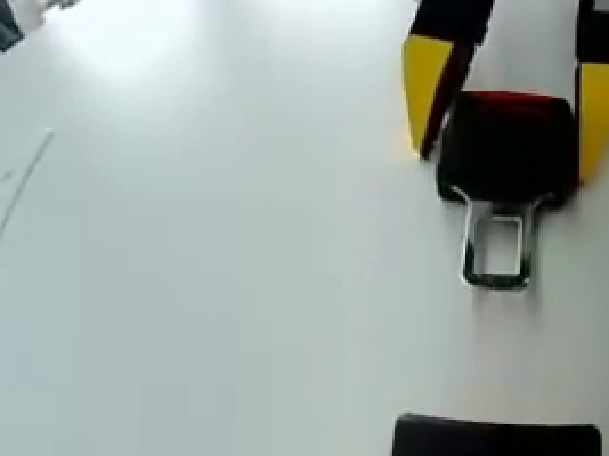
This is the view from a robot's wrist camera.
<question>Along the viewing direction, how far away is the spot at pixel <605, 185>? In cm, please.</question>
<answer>16.5 cm</answer>
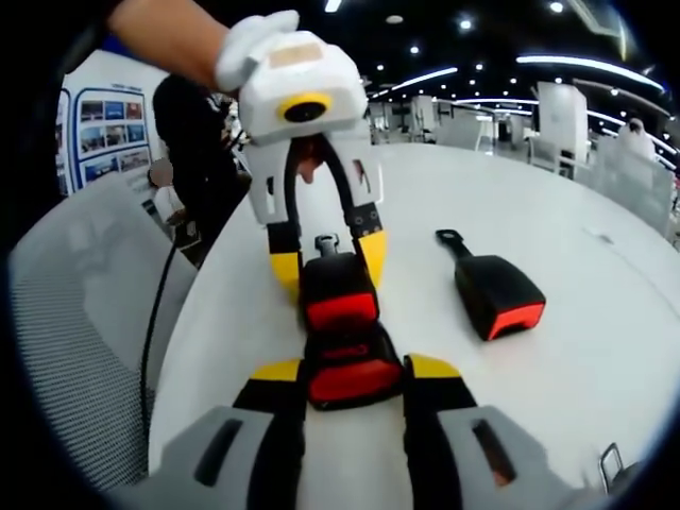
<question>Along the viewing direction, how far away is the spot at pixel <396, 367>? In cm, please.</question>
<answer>9.9 cm</answer>
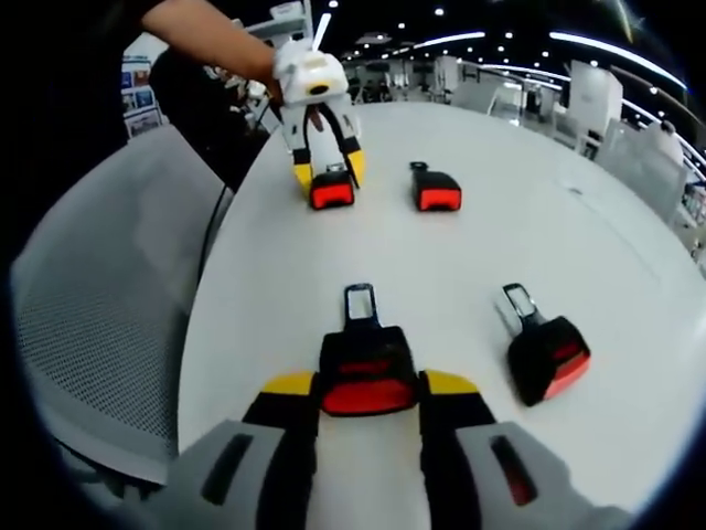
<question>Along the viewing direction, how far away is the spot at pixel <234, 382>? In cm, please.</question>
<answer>12.5 cm</answer>
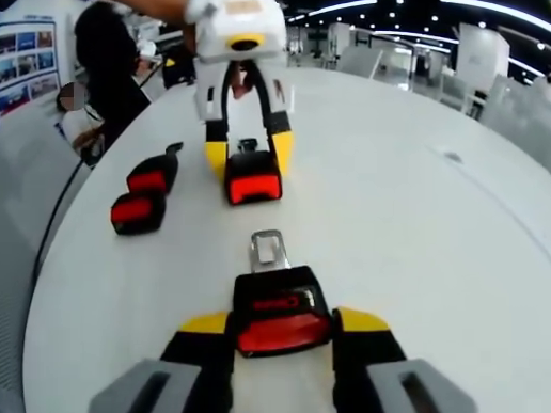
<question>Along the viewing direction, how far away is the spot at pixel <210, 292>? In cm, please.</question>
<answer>13.6 cm</answer>
